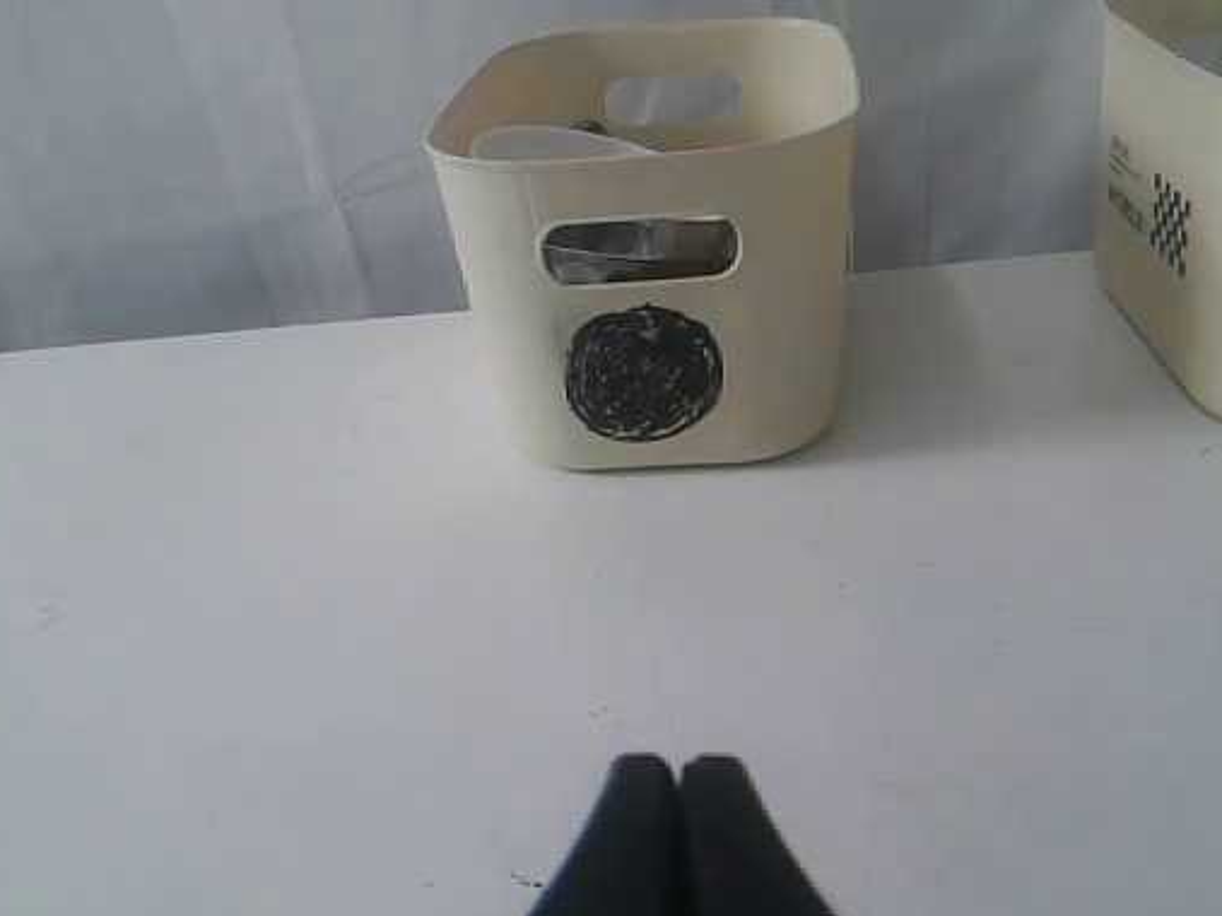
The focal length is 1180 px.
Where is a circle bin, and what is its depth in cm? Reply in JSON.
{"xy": [673, 362], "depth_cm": 48.9}
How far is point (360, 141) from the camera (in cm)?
73.2
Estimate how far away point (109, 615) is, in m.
0.473
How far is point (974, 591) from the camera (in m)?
0.433
